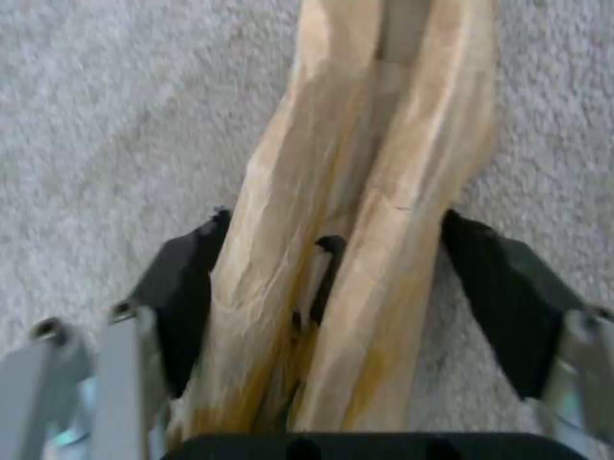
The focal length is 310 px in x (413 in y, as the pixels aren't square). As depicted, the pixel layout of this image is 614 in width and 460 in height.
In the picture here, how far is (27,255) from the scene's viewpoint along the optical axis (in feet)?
0.427

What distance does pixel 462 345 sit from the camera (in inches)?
4.59

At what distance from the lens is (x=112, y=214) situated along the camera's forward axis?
0.128 meters

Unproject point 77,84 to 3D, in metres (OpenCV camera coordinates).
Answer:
(-0.099, -0.047, 0.132)

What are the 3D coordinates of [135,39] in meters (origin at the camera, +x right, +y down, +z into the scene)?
(-0.073, -0.061, 0.131)

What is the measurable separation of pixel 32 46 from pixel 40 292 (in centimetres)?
8.0

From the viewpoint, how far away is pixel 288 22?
0.127 meters

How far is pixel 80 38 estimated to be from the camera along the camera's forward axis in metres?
0.133

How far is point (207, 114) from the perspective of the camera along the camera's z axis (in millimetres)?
127

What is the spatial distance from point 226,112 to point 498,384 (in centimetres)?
13.1

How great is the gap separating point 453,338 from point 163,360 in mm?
100

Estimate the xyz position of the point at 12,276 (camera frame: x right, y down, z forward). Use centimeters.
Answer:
(-12.4, 1.4, 13.0)

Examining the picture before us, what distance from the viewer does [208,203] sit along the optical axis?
0.126 metres

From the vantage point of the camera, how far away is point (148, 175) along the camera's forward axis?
0.128 metres

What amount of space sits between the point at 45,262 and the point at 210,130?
8.1 cm

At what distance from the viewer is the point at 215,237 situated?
0.114 meters

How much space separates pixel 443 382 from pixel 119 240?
13.5 cm
